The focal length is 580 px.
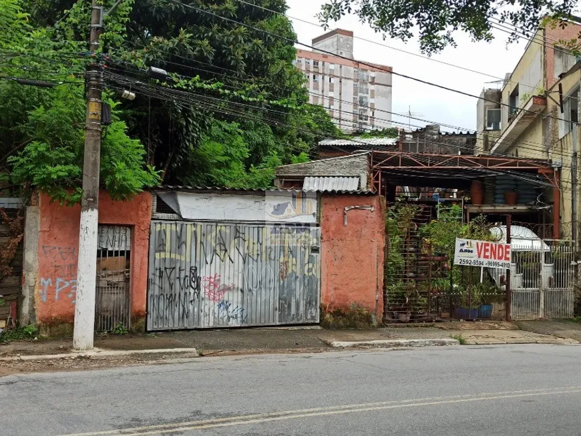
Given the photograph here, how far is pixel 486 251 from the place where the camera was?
15.2 meters

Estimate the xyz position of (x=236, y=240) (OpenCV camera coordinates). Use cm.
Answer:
(-119, 48, 1264)

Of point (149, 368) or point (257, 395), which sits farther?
point (149, 368)

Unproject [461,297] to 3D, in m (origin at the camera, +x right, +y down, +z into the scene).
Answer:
(4.48, 2.09, 15.23)

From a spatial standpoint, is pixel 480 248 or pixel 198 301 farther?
pixel 480 248

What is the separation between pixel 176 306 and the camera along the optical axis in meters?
12.2

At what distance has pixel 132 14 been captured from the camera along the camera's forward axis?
1736cm

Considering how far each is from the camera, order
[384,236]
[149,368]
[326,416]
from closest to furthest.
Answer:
[326,416]
[149,368]
[384,236]

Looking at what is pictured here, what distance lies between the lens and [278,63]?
2197cm

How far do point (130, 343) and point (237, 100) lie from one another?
10.5m

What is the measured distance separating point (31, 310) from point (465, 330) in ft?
31.6

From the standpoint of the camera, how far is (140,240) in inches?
468

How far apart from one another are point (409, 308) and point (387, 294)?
2.29ft

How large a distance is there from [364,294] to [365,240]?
1.27 metres

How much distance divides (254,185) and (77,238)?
9795 mm

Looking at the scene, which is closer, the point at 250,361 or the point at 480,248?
the point at 250,361

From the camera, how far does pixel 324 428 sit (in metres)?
5.79

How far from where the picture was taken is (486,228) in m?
16.8

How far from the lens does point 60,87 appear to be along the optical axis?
35.6 feet

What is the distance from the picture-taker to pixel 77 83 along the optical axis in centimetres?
1098

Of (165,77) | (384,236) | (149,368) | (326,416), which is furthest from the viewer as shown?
(384,236)

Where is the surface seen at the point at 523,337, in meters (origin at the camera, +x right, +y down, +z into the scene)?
(5.43, 2.79, 13.55)

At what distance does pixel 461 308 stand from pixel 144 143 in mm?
10065
